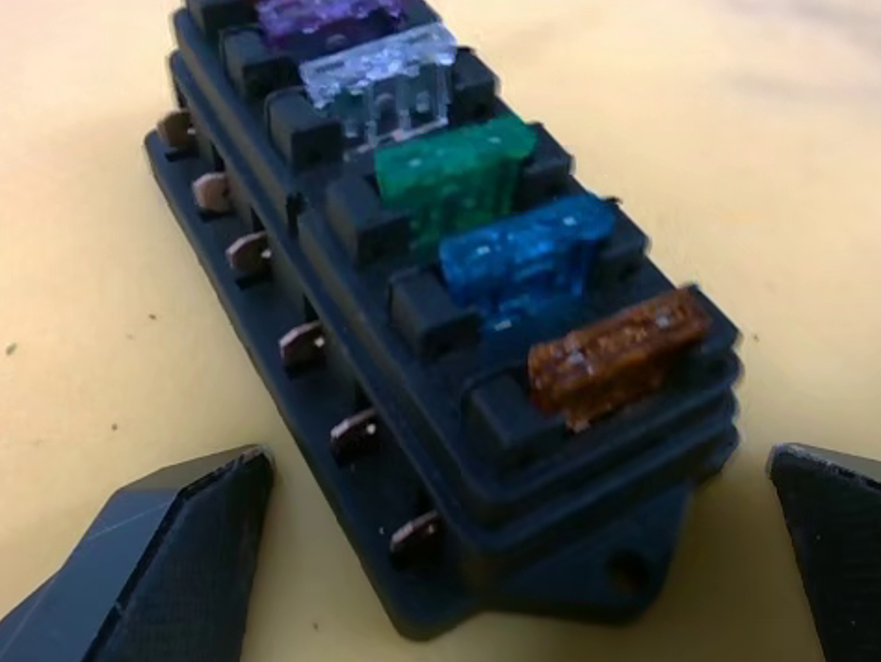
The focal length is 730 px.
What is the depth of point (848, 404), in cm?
11.5
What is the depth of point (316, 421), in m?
0.096
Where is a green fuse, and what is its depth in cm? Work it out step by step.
Position in the image: (452, 179)
Edges: (385, 203), (520, 166)
Apparent size = sqrt((520 - 385)**2 + (203 - 166)**2) = 140 px
Actual size ~ 1.8 cm
Depth = focal length * actual size / apparent size = 730 * 1.8 / 140 = 9.4 cm
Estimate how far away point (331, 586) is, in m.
0.096
